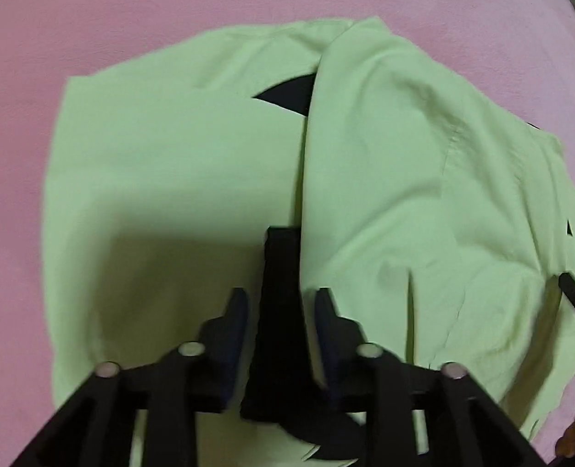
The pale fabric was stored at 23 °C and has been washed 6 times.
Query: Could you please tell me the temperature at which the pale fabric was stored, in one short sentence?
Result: The pale fabric was stored at 23 °C.
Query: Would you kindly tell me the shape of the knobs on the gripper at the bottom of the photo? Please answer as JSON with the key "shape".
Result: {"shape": "rounded"}
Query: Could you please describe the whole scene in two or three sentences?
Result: A pale green piece of fabric lies loosely folded on a pinkish surface, with some black material showing between and beneath its folds. Dark gripper fingers with small rounded knobs reach in from the bottom of the view, and part of another dark object is visible at the right edge.
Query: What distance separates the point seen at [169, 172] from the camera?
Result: 14.7cm
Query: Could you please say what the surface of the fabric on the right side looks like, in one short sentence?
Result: It is plain, with soft folds and creases.
